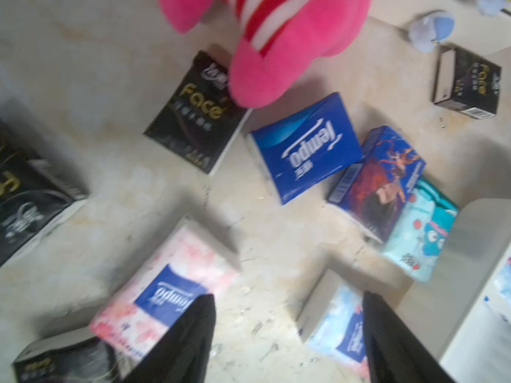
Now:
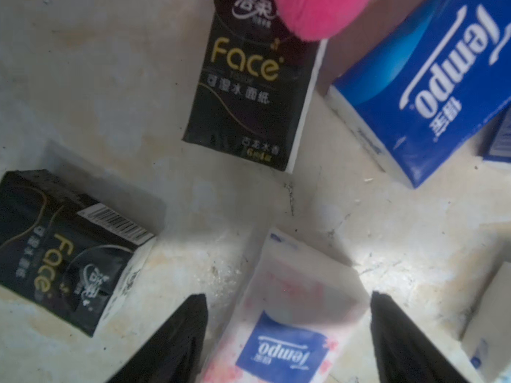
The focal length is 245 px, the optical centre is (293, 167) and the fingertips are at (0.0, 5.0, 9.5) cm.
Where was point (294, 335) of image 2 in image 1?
[185, 285]
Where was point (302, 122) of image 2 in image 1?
[227, 148]
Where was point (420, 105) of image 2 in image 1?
[292, 159]
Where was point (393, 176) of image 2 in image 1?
[275, 198]
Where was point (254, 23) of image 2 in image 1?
[213, 84]
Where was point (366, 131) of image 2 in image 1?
[263, 165]
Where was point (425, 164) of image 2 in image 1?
[290, 192]
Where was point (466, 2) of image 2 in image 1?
[323, 117]
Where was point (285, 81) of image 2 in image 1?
[223, 122]
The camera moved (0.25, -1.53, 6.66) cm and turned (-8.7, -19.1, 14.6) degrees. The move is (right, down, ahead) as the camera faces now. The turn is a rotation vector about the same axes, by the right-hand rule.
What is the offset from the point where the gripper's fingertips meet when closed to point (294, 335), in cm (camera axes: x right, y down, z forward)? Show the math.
Match in image 1: (185, 285)
Lens distortion: small
Corrected for the turn = (185, 285) rotated by (8.7, 19.1, -14.6) degrees = (300, 247)
Shift in y = 247 - 335 = -88 px
Pixels from centre = 247 - 167 = 80 px
Depth = (focal length × move down - pixels from centre × move ahead) / shift = (245 × (-1.53) - 80 × 6.66) / (-88) = (-374.85 - 532.8) / (-88) = -907.65 / (-88) = 10.3 cm
Right of the camera ≈ 0.1 cm
Down from the camera ≈ 6.6 cm
From the fingertips = (right, down, depth) - fingertips = (0.1, 6.6, 10.3) - (0.0, 5.0, 9.5) = (0.1, 1.6, 0.8) cm
Would the fingertips close on that exact spot? maybe
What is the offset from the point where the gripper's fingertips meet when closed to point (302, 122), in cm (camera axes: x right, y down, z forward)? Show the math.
Match in image 1: (227, 148)
Lens distortion: small
Corrected for the turn = (227, 148) rotated by (8.7, 19.1, -14.6) degrees = (302, 118)
Shift in y = 118 - 122 = -4 px, too small to triangulate
Depth ≈ 10.1 cm
Right of the camera = (x - centre x) × depth / focal length = (302 - 293) × 10.1 / 245 = 0.4 cm
Down from the camera = (y - centre y) × depth / focal length = (122 - 167) × 10.1 / 245 = -1.9 cm
From the fingertips = (right, down, depth) - fingertips = (0.4, -1.9, 10.1) - (0.0, 5.0, 9.5) = (0.4, -6.9, 0.6) cm
Would the fingertips close on that exact spot? no
